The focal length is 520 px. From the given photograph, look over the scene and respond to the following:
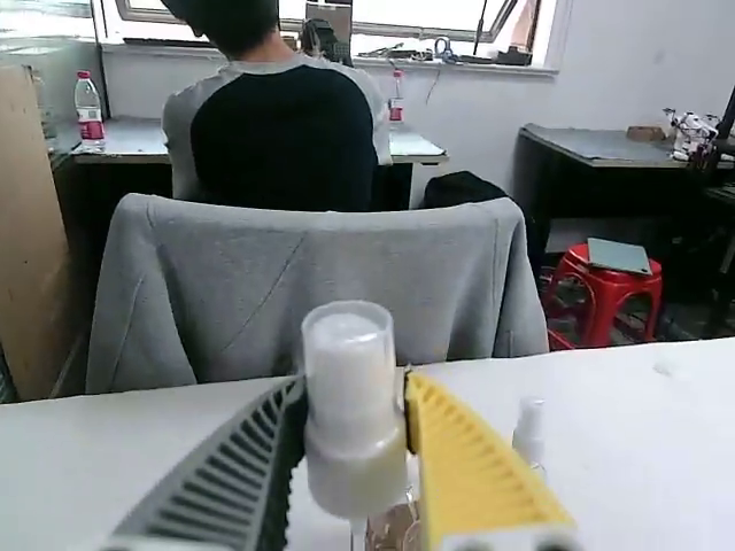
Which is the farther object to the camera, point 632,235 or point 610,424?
point 632,235

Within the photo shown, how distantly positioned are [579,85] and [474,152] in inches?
19.33

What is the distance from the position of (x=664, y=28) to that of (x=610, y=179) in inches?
26.92

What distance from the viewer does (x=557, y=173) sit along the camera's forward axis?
2.018 m

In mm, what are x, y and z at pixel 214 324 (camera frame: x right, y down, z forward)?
(-171, 53, 569)

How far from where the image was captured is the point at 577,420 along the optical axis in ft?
1.719

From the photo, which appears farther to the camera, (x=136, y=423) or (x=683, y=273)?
(x=683, y=273)

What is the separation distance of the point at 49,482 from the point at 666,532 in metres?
0.522

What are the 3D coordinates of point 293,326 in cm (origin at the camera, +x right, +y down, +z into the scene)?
(-8.5, 5.7, 57.4)

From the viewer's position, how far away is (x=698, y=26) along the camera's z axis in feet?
6.811

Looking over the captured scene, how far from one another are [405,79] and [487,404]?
1774 millimetres

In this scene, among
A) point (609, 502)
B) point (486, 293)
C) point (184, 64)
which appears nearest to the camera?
point (609, 502)

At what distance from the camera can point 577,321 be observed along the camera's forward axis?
161.0 cm

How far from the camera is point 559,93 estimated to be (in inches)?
84.36

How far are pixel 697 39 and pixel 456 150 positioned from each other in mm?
1060

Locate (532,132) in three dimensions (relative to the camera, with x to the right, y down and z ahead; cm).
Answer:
(66.0, -58.2, 211.4)

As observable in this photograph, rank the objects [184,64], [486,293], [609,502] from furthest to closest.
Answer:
[184,64]
[486,293]
[609,502]

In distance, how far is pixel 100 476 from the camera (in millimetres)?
463

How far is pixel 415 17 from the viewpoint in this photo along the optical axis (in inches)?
80.83

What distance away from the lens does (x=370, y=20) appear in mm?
2040

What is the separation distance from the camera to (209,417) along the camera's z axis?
52.7 centimetres

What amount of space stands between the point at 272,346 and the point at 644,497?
38.7 centimetres
